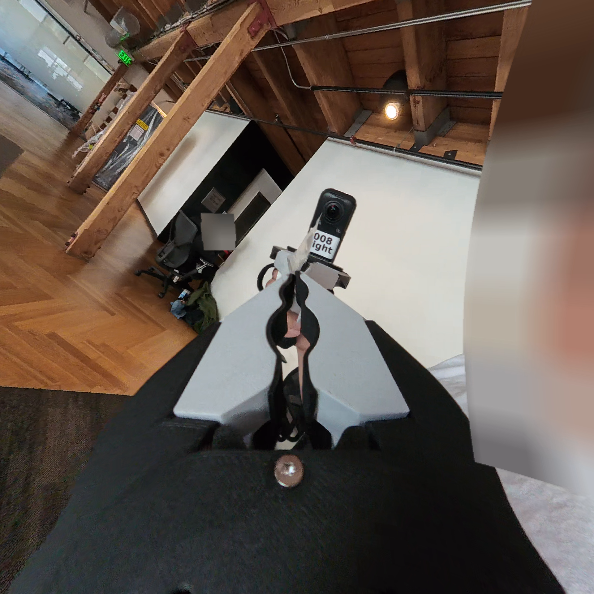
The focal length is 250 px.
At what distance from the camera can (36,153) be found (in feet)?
13.010

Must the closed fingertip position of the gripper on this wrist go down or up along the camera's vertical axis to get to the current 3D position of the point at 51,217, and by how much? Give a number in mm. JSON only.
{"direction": "up", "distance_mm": 843}

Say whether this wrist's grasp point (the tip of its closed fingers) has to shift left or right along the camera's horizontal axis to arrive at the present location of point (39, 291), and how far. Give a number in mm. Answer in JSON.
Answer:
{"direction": "left", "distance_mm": 1814}

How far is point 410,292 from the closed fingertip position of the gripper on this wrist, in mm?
2095

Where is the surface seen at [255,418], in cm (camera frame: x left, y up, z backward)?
(1.2, -3.4, -7.1)

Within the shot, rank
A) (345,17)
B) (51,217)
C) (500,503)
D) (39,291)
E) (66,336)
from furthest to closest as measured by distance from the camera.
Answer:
(51,217) → (345,17) → (39,291) → (66,336) → (500,503)

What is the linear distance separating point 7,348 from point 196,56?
17.767 feet

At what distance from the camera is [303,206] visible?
10.097 feet

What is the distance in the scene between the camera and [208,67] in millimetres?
2245

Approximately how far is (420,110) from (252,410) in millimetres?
2983

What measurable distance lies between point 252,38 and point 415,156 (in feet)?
6.062

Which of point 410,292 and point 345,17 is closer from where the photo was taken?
point 410,292

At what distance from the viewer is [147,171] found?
2382mm

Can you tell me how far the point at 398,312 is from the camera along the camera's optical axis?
2.017 metres

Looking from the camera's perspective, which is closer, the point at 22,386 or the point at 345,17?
the point at 22,386

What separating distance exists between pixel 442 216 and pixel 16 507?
9.592 ft

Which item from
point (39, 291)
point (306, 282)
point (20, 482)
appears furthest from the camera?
point (39, 291)

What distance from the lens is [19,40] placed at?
4.939m

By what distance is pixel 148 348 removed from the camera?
2.100m

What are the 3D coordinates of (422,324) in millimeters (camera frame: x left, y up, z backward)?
(-956, -208, -1895)

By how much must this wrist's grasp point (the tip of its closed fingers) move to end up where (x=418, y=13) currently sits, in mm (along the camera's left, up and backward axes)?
(-828, 1917, -1545)

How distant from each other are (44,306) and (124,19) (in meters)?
6.472

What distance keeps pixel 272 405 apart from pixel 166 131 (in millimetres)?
2972

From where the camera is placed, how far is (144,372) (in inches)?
72.89

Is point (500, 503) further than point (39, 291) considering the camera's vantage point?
No

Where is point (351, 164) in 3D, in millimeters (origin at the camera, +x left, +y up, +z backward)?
(-638, 1536, -2895)

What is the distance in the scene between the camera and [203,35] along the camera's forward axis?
3360mm
